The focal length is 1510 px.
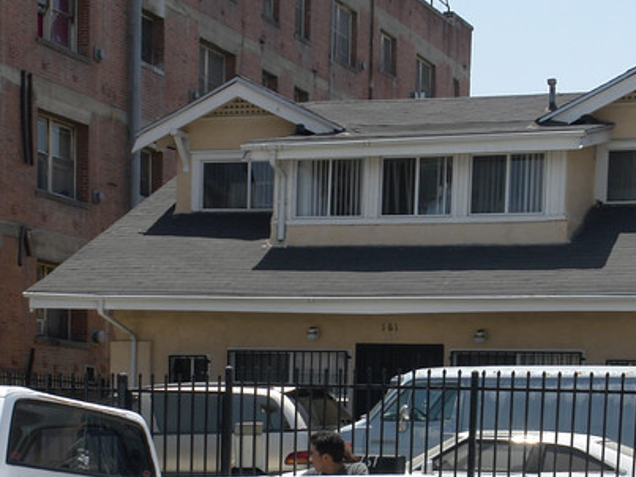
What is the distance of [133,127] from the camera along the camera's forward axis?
1343 inches

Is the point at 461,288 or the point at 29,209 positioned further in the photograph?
the point at 29,209

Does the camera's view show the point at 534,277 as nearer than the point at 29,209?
Yes

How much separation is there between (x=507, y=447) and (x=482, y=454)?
30 centimetres

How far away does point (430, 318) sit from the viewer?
22875 millimetres

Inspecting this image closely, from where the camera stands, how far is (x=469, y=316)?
2257 cm

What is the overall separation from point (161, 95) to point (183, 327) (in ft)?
40.1

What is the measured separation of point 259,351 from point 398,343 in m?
2.23

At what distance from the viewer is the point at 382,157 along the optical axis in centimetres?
2452

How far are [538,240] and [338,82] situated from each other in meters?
22.4

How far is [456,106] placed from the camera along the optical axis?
27497mm

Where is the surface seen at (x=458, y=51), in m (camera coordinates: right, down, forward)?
(4.98, -6.61, 53.67)

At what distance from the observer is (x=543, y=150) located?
23.2 m

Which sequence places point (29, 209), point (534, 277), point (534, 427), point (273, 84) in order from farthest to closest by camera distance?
point (273, 84) → point (29, 209) → point (534, 277) → point (534, 427)

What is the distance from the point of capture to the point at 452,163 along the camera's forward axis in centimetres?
2412

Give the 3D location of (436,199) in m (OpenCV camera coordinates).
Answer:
(1.90, -0.62, 24.30)

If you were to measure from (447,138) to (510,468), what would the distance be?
11145 mm

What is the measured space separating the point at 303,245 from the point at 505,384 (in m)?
9.31

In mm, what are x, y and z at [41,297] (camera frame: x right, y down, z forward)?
(-4337, 941, 24231)

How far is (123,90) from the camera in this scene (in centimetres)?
3396

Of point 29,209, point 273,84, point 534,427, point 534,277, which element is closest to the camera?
point 534,427

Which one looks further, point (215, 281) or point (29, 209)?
point (29, 209)

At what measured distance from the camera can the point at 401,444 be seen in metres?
15.8
